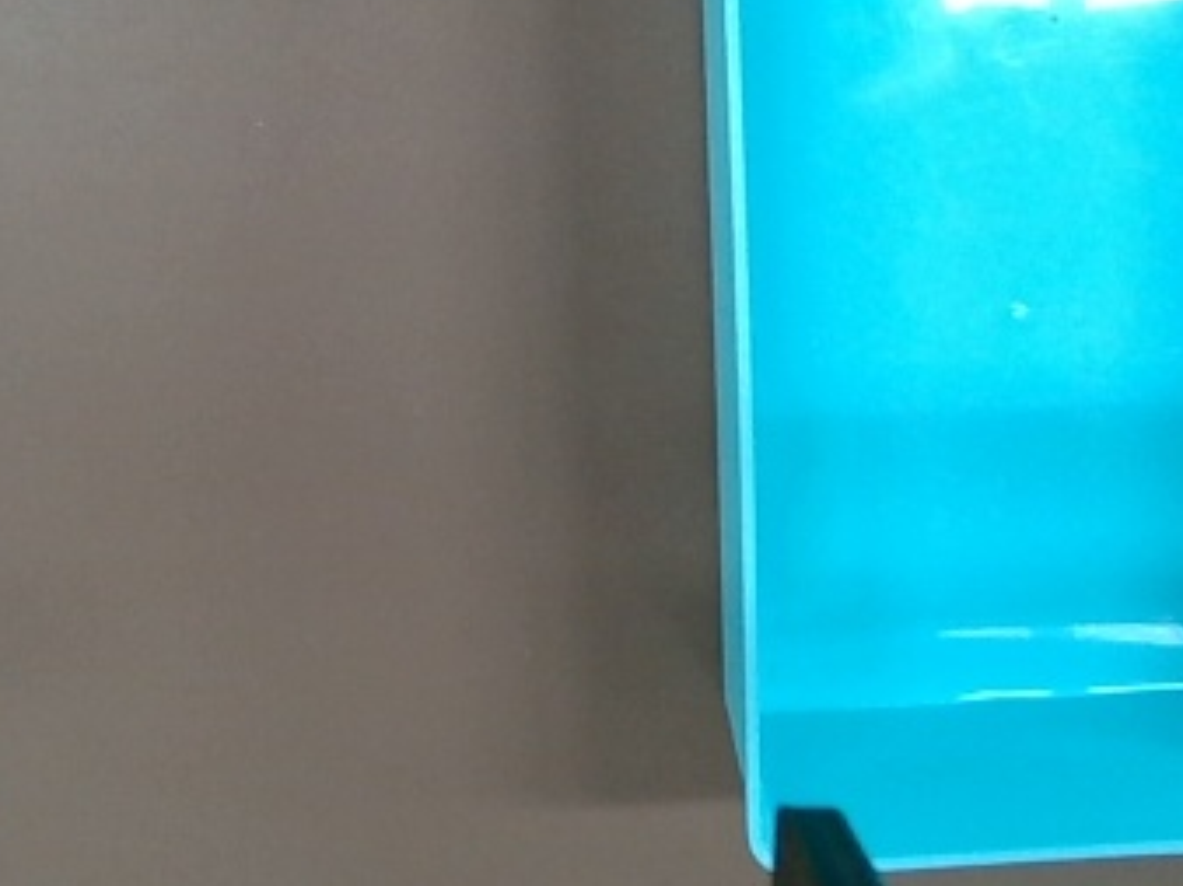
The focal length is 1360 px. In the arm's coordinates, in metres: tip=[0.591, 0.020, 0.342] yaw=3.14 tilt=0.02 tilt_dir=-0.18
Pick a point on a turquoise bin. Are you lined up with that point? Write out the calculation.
Turquoise bin: pixel (1135, 117)
Spot straight below the gripper: (461, 399)
Gap right in the picture ≈ 0.245 m
Gap up in the picture ≈ 0.100 m
Picture right, in the arm's axes = (cos(yaw), sin(yaw)) = (cos(3.14), sin(3.14)) = (-1.000, 0.002)
Picture up, in the arm's axes = (-sin(yaw), cos(yaw)) = (-0.002, -1.000)
Move = gap right × picture right + gap up × picture up = 0.245 × (-1.000, 0.002) + 0.100 × (-0.002, -1.000) = (-0.245, -0.100) m
New position = tip + move = (0.591, 0.020) + (-0.245, -0.100) = (0.346, -0.080) m
Distance to move = √((-0.245)² + (-0.100)²) = 0.265 m
Lined up (within 0.02 m)? 0.265 ≥ 0.02, so no
